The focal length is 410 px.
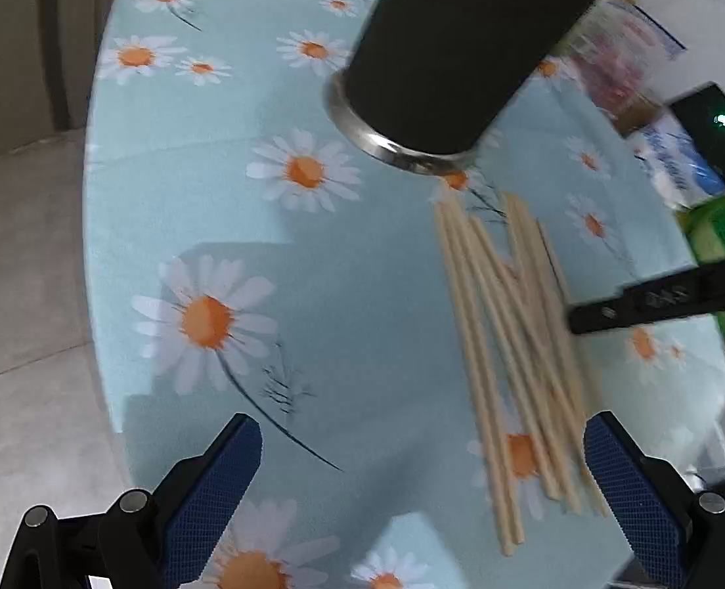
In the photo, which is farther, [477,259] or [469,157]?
[469,157]

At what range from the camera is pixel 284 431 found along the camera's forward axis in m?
0.151

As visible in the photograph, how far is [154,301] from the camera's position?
0.156 metres

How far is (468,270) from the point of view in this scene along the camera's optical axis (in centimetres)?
21.8

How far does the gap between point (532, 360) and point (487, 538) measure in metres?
0.099

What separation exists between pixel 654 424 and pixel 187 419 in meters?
0.281

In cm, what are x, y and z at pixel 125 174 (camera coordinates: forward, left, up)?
(17.5, 12.3, 6.0)

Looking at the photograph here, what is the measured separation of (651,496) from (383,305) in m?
0.145

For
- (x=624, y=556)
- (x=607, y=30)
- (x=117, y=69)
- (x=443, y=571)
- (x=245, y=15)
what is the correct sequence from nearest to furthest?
(x=443, y=571), (x=624, y=556), (x=117, y=69), (x=245, y=15), (x=607, y=30)

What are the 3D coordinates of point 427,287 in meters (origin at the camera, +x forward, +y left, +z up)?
(0.205, -0.033, 0.004)

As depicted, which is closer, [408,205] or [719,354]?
[408,205]

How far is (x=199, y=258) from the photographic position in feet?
0.563

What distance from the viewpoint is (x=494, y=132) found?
29.6 cm

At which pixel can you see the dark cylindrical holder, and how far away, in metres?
(469,37), 0.164 metres

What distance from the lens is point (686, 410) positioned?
0.770ft

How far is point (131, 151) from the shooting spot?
0.596ft

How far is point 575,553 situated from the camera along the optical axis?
15.9cm

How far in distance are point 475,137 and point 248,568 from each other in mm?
262
